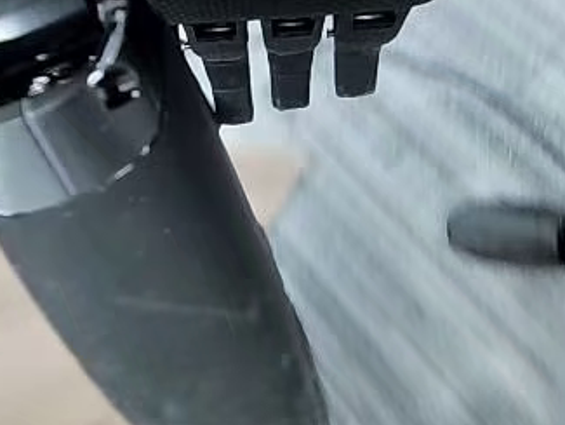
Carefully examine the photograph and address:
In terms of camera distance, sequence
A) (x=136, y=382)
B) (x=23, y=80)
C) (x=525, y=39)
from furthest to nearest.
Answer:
(x=525, y=39)
(x=136, y=382)
(x=23, y=80)

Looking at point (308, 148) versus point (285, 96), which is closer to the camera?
point (285, 96)

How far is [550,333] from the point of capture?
58.7cm

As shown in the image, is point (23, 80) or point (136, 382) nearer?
point (23, 80)

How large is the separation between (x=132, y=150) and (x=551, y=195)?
59.1cm

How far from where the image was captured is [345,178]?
2.162 ft

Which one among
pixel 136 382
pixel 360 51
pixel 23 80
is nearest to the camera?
pixel 23 80

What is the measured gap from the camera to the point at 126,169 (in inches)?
2.39

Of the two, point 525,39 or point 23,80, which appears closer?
point 23,80

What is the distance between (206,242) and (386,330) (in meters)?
0.609

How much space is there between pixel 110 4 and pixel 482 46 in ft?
1.976

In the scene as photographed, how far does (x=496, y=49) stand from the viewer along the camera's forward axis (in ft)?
1.905

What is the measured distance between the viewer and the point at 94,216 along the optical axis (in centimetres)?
6.2

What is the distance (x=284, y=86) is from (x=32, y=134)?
11.1cm

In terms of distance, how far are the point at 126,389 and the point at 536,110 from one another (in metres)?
0.583

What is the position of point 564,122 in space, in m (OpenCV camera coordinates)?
(0.285, -0.094, 0.563)

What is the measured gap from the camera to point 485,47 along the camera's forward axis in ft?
1.917

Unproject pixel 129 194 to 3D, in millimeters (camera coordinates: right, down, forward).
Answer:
(-19, -2, 62)

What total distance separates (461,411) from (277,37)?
1.981 ft

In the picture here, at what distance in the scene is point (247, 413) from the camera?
0.300ft

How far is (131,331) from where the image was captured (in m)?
0.074

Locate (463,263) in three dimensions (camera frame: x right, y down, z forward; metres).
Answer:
(0.197, 0.054, 0.614)

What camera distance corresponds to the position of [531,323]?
1.944 ft
